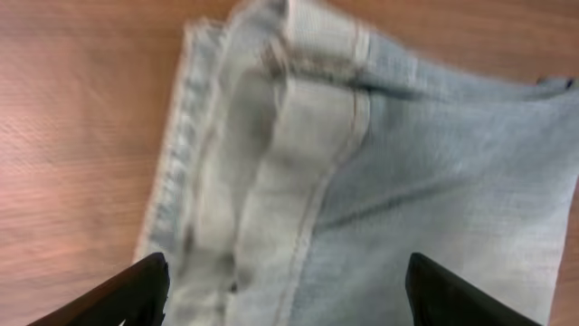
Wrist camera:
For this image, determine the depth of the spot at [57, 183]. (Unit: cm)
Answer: 13.1 centimetres
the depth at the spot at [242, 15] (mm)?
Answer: 154 millimetres
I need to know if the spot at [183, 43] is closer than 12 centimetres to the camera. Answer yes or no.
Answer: No
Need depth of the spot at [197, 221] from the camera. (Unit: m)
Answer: 0.152 metres
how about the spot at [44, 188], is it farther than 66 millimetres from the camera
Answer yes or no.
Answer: Yes
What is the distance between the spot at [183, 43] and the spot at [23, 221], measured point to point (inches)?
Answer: 4.2 inches
